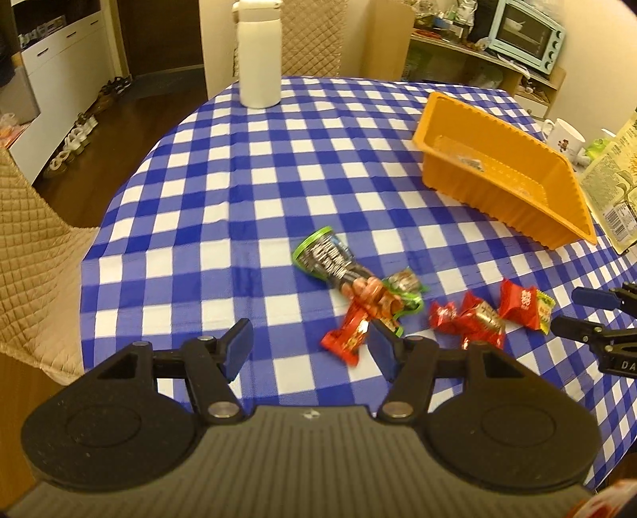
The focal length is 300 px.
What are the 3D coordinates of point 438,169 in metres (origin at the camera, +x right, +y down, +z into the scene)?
(0.149, -0.096, 0.316)

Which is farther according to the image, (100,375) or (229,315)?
(229,315)

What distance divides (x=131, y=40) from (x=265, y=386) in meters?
3.243

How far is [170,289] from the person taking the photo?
238 millimetres

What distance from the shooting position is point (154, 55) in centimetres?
212.4

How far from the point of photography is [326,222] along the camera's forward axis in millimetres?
298

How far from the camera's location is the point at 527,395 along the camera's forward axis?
0.054 m

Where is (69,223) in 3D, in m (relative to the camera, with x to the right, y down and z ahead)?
(-1.302, -0.152, 1.202)

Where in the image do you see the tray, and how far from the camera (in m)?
(502, 207), 0.306 m

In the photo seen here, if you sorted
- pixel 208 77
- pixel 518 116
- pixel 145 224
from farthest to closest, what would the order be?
pixel 208 77, pixel 518 116, pixel 145 224

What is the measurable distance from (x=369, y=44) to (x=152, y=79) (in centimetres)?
224.2

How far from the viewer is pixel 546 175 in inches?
14.96

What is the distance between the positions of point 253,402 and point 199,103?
2.219 m

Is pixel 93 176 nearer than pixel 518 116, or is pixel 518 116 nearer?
pixel 518 116

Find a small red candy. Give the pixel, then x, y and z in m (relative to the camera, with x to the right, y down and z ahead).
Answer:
(344, 339), at (0.026, 0.067, 0.220)

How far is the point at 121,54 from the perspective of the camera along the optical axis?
197.3cm

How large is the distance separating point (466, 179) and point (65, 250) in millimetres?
930

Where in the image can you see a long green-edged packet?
[331, 263]

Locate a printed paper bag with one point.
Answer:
(613, 179)

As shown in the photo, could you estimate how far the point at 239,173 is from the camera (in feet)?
1.105

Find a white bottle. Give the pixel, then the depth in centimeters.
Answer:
(259, 60), 37.2 centimeters

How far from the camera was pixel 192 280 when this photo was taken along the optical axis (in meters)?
0.243
